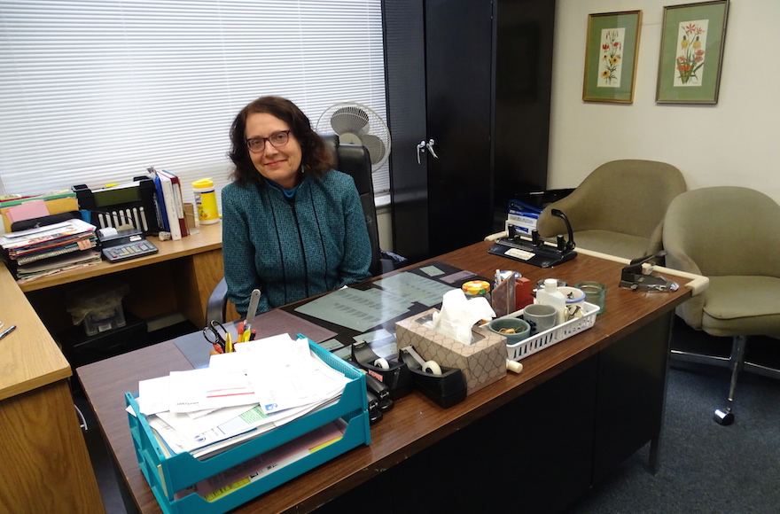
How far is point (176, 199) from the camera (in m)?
2.51
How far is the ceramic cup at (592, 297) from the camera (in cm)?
143.6
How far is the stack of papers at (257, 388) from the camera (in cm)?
90.0
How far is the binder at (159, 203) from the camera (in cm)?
252.1
